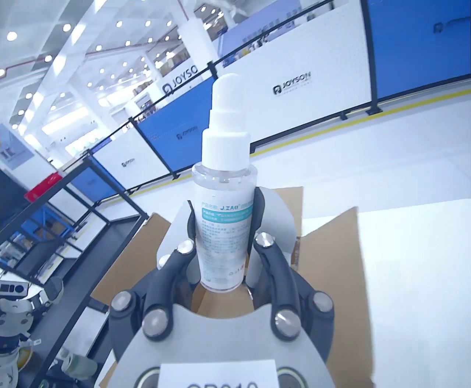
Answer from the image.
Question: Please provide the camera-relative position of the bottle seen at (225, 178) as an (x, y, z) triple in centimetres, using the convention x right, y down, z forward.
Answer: (-0.4, -0.7, 9.1)

